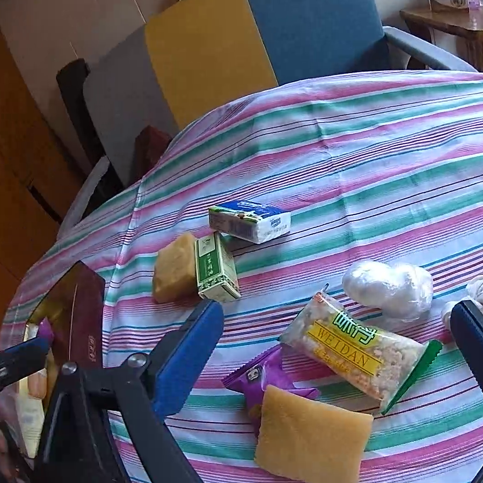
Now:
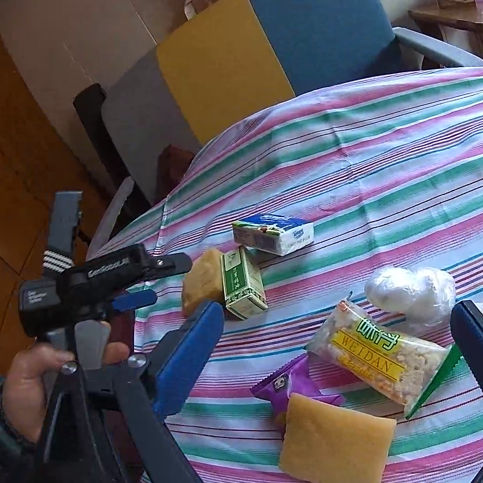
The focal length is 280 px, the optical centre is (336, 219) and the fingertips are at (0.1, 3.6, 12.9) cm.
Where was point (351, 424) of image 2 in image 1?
[328, 418]
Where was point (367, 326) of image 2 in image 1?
[343, 319]
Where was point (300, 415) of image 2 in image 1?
[275, 408]
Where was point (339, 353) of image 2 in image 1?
[314, 346]
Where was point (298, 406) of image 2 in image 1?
[274, 398]
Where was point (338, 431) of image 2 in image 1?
[315, 426]
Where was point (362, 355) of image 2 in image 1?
[338, 348]
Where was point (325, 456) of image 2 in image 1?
[302, 451]
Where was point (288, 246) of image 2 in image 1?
[265, 235]
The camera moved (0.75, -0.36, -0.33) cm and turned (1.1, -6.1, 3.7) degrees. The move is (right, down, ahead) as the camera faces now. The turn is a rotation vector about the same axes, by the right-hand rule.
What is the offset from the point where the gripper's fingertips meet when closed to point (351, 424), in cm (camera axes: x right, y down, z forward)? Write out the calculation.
Match in image 1: (328, 418)
Lens distortion: too large to triangulate
Estimated depth ≈ 12.7 cm
Right of the camera ≈ 0.9 cm
Down from the camera ≈ 11.5 cm
From the fingertips = (right, down, depth) - fingertips = (0.9, 11.5, 12.7) - (0.1, 3.6, 12.9) = (0.8, 7.9, -0.2) cm
If I closed now, would that point be between the fingertips? no
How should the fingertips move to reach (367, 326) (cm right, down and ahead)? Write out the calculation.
Match in image 1: (343, 319)
Lens distortion: too large to triangulate
Estimated depth ≈ 18.7 cm
Right of the camera ≈ 2.2 cm
Down from the camera ≈ 7.5 cm
From the fingertips = (right, down, depth) - fingertips = (2.2, 7.5, 18.7) - (0.1, 3.6, 12.9) = (2.1, 3.9, 5.8) cm
If I closed now, would that point be between the fingertips? no
